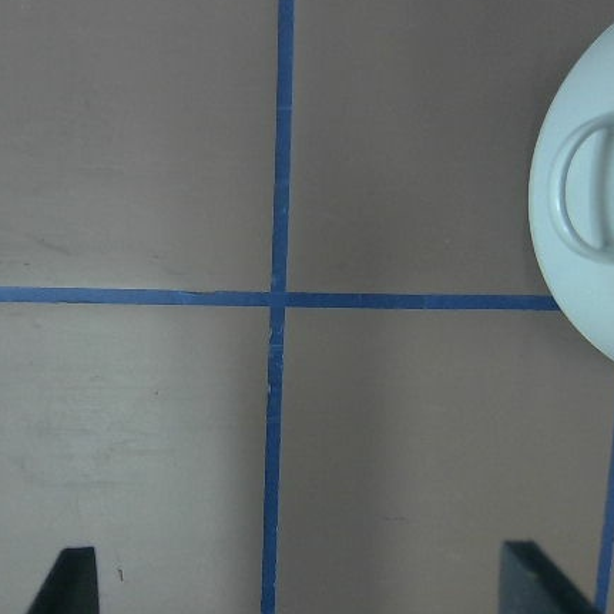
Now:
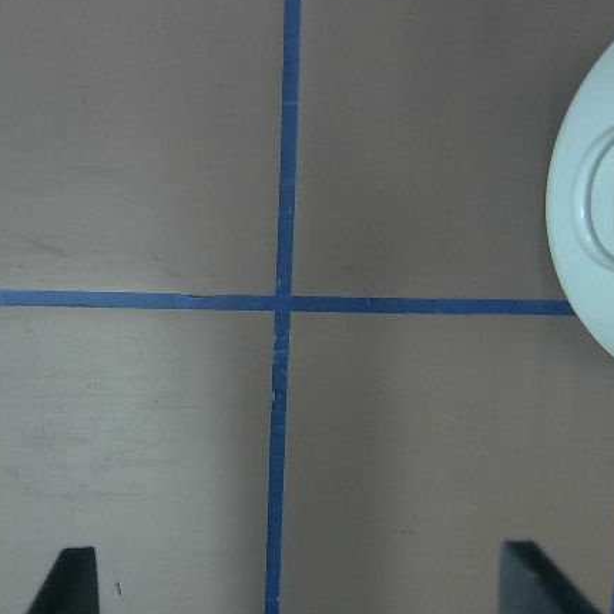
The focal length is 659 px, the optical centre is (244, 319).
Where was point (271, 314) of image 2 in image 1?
[266, 309]
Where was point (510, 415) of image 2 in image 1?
[497, 405]
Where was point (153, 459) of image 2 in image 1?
[154, 449]
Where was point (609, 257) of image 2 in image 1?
[584, 245]
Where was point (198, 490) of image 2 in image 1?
[198, 479]
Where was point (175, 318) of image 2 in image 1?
[175, 313]
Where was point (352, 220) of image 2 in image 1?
[344, 218]
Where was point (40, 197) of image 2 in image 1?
[45, 197]
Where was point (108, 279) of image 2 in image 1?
[111, 276]
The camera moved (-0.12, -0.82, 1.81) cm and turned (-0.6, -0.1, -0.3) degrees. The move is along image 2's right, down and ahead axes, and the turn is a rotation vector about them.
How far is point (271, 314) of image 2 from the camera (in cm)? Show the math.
Same point in image 1: (266, 309)
Lens distortion: small
Without the rotation = (266, 309) rotated by (0.6, 0.1, 0.3) degrees = (267, 302)
Disparity in y = 302 - 314 = -12 px
Pixels from centre = 302 - 319 = -17 px
Depth = (focal length × move down - pixels from centre × move ahead) / disparity = (659 × (-0.82) - (-17) × 1.81) / (-12) = (-540.38 - (-30.77)) / (-12) = -509.61 / (-12) = 42.5 cm
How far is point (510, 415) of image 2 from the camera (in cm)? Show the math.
Same point in image 1: (497, 405)
Lens distortion: small
Without the rotation = (497, 405) rotated by (0.6, 0.1, 0.3) degrees = (498, 399)
Disparity in y = 399 - 415 = -16 px
Pixels from centre = 399 - 319 = 80 px
Depth = (focal length × move down - pixels from centre × move ahead) / disparity = (659 × (-0.82) - 80 × 1.81) / (-16) = (-540.38 - 144.8) / (-16) = -685.18 / (-16) = 42.8 cm
